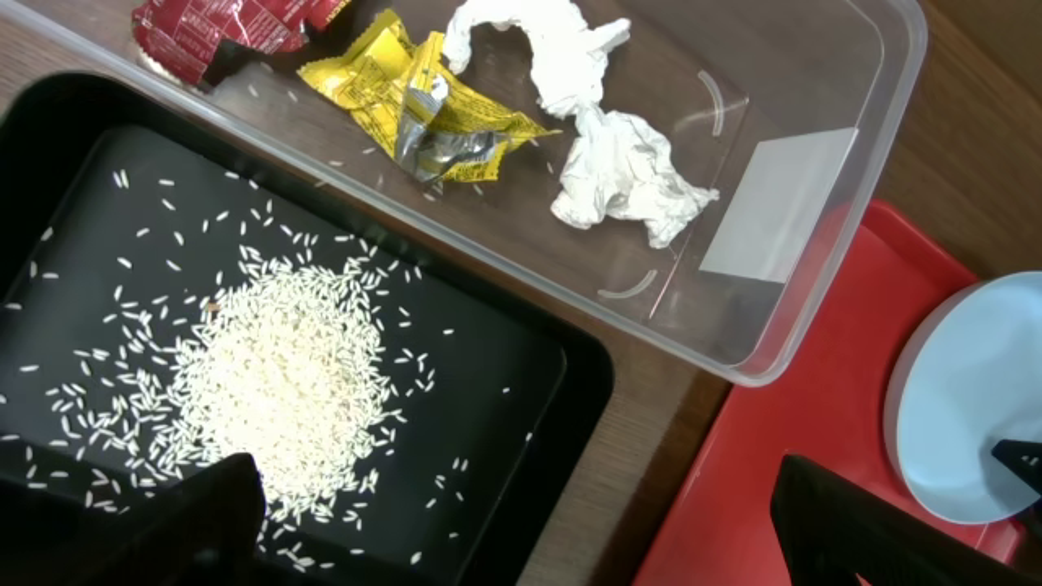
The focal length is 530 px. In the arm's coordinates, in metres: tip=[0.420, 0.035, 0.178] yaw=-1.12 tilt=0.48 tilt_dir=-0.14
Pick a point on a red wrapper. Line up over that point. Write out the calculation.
Red wrapper: pixel (183, 26)
Going straight down, the gripper lands at: (420, 339)
Offset right in the image ≈ -0.098 m
Offset up in the image ≈ 0.135 m
Image right, in the arm's axes = (cos(yaw), sin(yaw)) = (cos(-1.12), sin(-1.12)) = (0.436, -0.900)
Image up, in the arm's axes = (-sin(yaw), cos(yaw)) = (0.900, 0.436)
Move = offset right · image right + offset up · image up = -0.098 · (0.436, -0.900) + 0.135 · (0.900, 0.436) = (0.079, 0.147) m
Goal = tip + move = (0.420, 0.035) + (0.079, 0.147) = (0.499, 0.182) m
Length of the move = √(0.079² + 0.147²) = 0.167 m
Already lined up (within 0.02 m)? 0.167 ≥ 0.02, so no
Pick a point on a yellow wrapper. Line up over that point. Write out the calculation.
Yellow wrapper: pixel (378, 82)
Going straight down, the gripper lands at: (420, 339)
Offset right in the image ≈ -0.020 m
Offset up in the image ≈ 0.123 m
Image right, in the arm's axes = (cos(yaw), sin(yaw)) = (cos(-1.12), sin(-1.12)) = (0.436, -0.900)
Image up, in the arm's axes = (-sin(yaw), cos(yaw)) = (0.900, 0.436)
Move = offset right · image right + offset up · image up = -0.020 · (0.436, -0.900) + 0.123 · (0.900, 0.436) = (0.102, 0.072) m
Goal = tip + move = (0.420, 0.035) + (0.102, 0.072) = (0.522, 0.107) m
Length of the move = √(0.102² + 0.072²) = 0.125 m
Already lined up (within 0.02 m)? 0.125 ≥ 0.02, so no
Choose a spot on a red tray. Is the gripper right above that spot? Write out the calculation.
Red tray: pixel (811, 415)
Going straight down, the gripper lands at: (420, 339)
Offset right in the image ≈ 0.259 m
Offset up in the image ≈ -0.061 m
Image right, in the arm's axes = (cos(yaw), sin(yaw)) = (cos(-1.12), sin(-1.12)) = (0.436, -0.900)
Image up, in the arm's axes = (-sin(yaw), cos(yaw)) = (0.900, 0.436)
Move = offset right · image right + offset up · image up = 0.259 · (0.436, -0.900) + (-0.061) · (0.900, 0.436) = (0.058, -0.260) m
Goal = tip + move = (0.420, 0.035) + (0.058, -0.260) = (0.478, -0.225) m
Length of the move = √(0.058² + (-0.260)²) = 0.266 m
Lined up (within 0.02 m)? 0.266 ≥ 0.02, so no
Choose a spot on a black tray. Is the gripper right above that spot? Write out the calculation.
Black tray: pixel (85, 129)
Going straight down, the gripper lands at: (420, 339)
Offset right in the image ≈ -0.140 m
Offset up in the image ≈ 0.094 m
Image right, in the arm's axes = (cos(yaw), sin(yaw)) = (cos(-1.12), sin(-1.12)) = (0.436, -0.900)
Image up, in the arm's axes = (-sin(yaw), cos(yaw)) = (0.900, 0.436)
Move = offset right · image right + offset up · image up = -0.140 · (0.436, -0.900) + 0.094 · (0.900, 0.436) = (0.024, 0.167) m
Goal = tip + move = (0.420, 0.035) + (0.024, 0.167) = (0.444, 0.202) m
Length of the move = √(0.024² + 0.167²) = 0.169 m
Lined up (within 0.02 m)? 0.169 ≥ 0.02, so no
